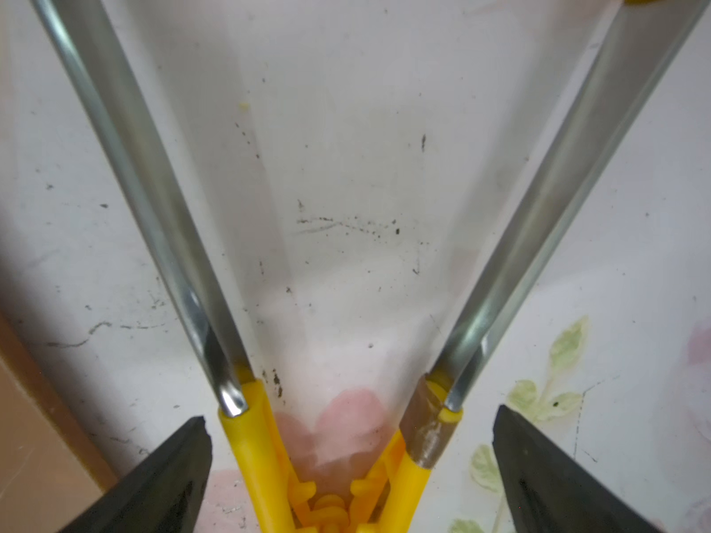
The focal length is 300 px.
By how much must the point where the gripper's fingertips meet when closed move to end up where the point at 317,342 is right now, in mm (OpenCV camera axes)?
(-15, -21, 25)

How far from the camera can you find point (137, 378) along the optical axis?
0.371 ft

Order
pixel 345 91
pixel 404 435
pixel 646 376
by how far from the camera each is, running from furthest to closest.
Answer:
pixel 646 376, pixel 404 435, pixel 345 91

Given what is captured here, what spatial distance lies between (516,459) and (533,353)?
6.6 centimetres

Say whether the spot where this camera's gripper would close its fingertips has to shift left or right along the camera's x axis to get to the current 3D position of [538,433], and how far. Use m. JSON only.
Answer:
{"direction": "right", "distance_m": 0.051}

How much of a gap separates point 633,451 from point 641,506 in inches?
1.68

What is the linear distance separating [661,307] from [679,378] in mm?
44

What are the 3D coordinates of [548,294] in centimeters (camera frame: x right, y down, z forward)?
(8.4, 1.1, 13.1)

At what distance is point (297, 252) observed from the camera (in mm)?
110

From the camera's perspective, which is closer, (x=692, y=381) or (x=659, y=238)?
(x=659, y=238)

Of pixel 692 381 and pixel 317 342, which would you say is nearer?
pixel 317 342

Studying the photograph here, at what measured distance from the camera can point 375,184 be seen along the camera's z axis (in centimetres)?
10.8

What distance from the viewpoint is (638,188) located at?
12.4 centimetres

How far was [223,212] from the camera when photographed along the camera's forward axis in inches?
4.03

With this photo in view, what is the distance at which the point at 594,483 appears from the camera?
6.9cm

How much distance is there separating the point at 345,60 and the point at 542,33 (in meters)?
0.069

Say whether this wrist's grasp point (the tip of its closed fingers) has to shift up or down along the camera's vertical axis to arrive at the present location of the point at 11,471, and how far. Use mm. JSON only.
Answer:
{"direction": "down", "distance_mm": 23}

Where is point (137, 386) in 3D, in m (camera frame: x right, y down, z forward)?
(-0.084, 0.043, 0.114)

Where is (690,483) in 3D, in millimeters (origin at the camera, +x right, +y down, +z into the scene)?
(196, 119, 181)

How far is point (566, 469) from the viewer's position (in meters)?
0.072

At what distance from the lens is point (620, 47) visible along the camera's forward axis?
10.4 centimetres

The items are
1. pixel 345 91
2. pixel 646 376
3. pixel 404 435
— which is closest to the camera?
pixel 345 91

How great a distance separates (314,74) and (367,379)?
110mm

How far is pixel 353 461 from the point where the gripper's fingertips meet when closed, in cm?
5.6

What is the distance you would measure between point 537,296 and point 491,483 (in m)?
0.096

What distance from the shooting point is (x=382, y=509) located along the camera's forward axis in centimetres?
12.9
